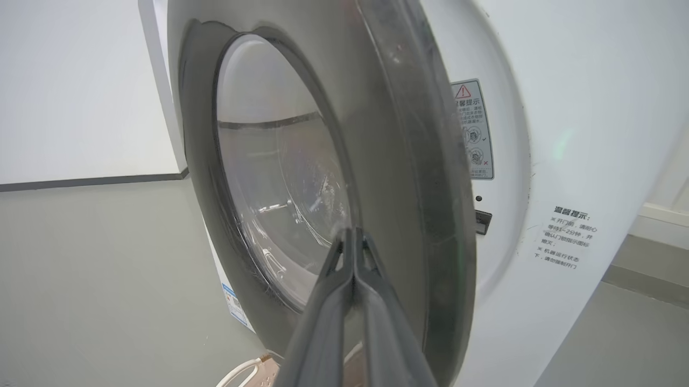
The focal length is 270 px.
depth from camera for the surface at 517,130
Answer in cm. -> 17.1 cm.
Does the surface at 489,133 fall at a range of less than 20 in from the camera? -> Yes.
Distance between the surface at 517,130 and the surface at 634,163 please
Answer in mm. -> 63 mm.
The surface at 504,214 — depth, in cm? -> 19.6 cm.
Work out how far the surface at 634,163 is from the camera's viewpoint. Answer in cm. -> 13.5 cm.
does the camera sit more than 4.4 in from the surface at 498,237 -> Yes.
